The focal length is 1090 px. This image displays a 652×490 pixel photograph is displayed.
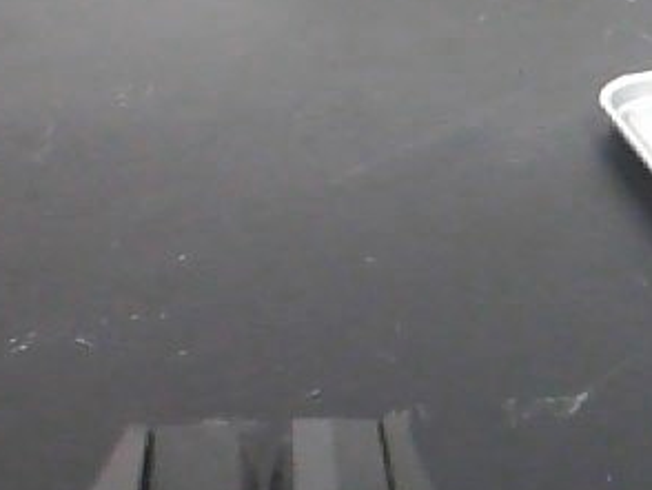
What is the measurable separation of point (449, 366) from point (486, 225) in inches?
2.64

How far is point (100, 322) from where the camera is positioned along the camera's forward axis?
13.45 inches

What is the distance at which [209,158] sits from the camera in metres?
0.411

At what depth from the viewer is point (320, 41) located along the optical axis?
48.0cm

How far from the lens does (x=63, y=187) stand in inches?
15.97

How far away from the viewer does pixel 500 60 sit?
450mm

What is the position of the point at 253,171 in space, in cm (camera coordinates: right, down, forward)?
(-2.6, -2.7, 40.0)

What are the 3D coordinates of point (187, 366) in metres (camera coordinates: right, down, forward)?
(-0.041, 0.036, 0.322)

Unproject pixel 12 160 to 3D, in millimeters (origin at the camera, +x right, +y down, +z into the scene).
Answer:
(-124, -33, 426)

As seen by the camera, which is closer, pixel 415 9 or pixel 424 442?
pixel 424 442

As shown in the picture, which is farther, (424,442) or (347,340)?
(347,340)

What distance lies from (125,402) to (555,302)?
13.0cm

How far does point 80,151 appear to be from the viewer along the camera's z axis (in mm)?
426

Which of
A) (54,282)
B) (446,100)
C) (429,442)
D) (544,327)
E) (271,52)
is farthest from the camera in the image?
(271,52)

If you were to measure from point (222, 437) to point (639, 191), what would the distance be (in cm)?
29.1

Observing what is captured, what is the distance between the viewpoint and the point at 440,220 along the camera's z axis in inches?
14.48

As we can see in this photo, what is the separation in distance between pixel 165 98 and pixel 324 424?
0.360 m

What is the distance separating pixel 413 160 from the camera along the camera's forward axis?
0.397m

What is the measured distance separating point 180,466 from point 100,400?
21.9cm

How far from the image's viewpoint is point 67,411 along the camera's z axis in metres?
0.312

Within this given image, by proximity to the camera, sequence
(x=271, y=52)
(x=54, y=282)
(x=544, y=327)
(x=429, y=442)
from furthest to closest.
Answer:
(x=271, y=52) > (x=54, y=282) > (x=544, y=327) > (x=429, y=442)

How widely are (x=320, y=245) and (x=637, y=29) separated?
0.605ft
